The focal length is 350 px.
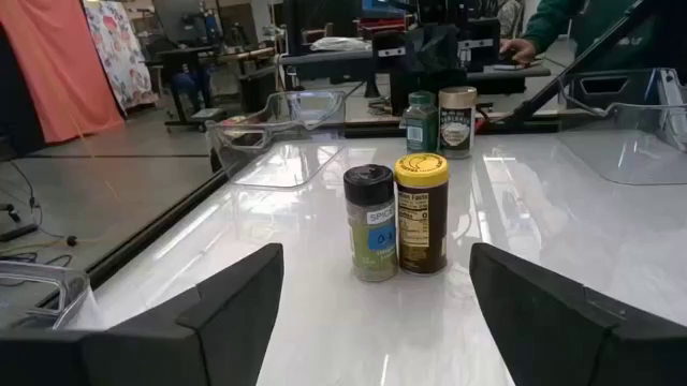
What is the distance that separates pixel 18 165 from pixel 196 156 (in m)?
2.122

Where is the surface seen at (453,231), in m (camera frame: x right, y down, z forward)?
(0.124, 0.040, 0.402)

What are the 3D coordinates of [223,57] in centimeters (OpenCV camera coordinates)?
(-164.5, -186.7, 464.4)

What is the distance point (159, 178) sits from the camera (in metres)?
3.267

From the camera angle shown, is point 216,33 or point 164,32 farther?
point 216,33

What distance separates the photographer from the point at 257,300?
8.3 cm

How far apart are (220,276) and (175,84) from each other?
5121 millimetres

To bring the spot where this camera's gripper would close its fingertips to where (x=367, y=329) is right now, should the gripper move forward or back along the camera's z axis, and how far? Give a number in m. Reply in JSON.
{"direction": "forward", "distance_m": 0.177}

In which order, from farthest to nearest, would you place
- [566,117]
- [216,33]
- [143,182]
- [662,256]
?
1. [216,33]
2. [143,182]
3. [566,117]
4. [662,256]

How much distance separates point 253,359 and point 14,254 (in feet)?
10.153

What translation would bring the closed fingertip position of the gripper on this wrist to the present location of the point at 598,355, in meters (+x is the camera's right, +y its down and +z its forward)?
(0.033, 0.008, -0.051)

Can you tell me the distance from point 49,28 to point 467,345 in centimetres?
539.3

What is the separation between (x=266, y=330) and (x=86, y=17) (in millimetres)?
5666

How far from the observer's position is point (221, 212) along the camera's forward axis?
502mm

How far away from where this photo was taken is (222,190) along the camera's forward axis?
573mm

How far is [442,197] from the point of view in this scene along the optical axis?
0.998ft

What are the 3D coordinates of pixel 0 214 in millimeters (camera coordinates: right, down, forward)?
(-2762, 150, 2752)

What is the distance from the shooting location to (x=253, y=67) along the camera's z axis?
5.257 m

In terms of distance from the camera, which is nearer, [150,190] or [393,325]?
[393,325]

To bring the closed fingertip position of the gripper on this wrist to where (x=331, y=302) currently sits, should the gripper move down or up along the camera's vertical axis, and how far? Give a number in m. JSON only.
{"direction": "down", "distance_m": 0.079}

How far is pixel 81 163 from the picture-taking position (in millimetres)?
3865

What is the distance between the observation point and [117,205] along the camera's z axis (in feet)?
9.187

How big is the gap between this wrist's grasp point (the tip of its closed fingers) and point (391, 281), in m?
0.237

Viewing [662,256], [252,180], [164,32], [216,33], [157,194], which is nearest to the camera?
[662,256]

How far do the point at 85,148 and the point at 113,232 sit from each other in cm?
277.1

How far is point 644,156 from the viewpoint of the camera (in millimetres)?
511

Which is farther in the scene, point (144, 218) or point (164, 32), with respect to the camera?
point (164, 32)
